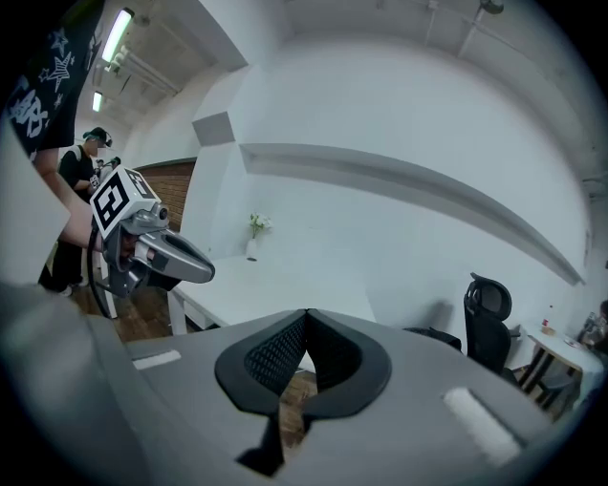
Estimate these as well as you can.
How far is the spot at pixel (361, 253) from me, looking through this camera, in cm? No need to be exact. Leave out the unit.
79
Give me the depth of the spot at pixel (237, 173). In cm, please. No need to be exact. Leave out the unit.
87
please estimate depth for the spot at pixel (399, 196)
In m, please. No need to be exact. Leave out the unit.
0.71
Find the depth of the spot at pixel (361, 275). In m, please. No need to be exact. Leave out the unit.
0.79
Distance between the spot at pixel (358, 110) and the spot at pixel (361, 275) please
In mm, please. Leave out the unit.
935
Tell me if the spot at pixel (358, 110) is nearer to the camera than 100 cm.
yes
